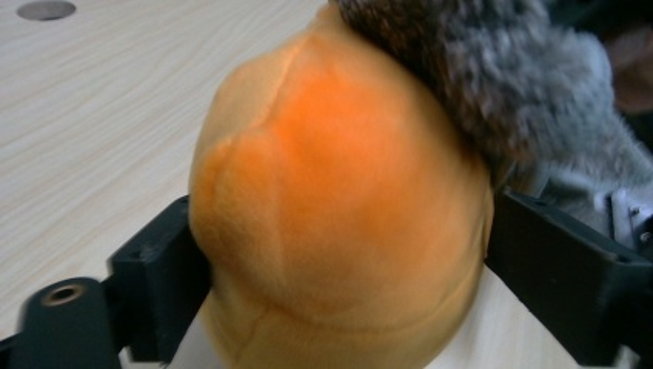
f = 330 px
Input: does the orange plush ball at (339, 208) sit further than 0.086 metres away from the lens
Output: no
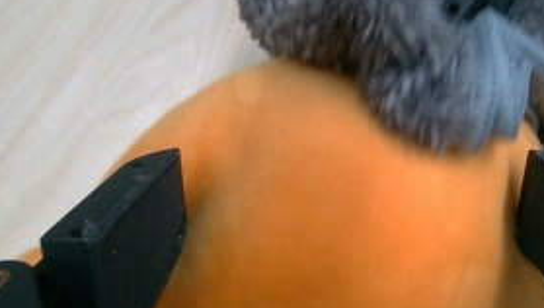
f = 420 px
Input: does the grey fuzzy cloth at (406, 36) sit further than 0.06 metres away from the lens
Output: yes
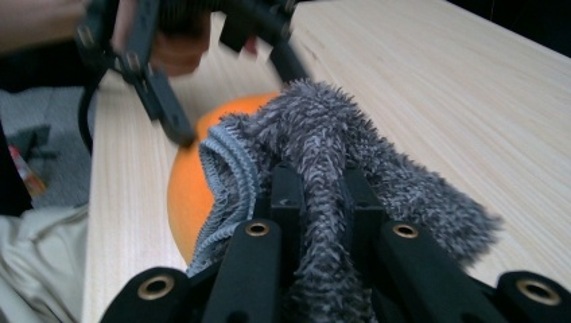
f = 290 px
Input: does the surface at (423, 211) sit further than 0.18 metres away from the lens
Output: no
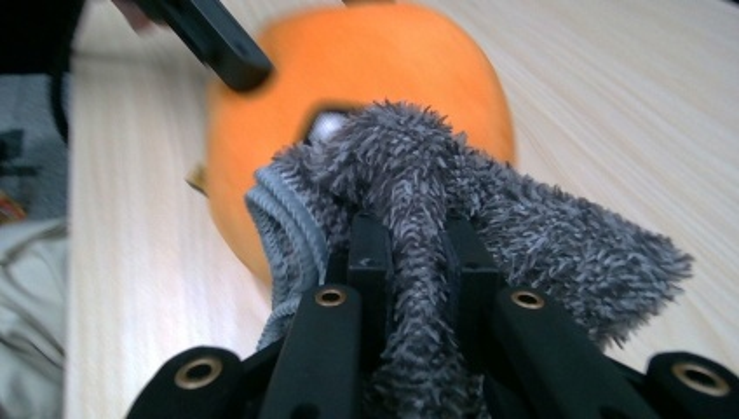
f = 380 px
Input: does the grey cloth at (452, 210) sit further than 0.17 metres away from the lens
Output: no
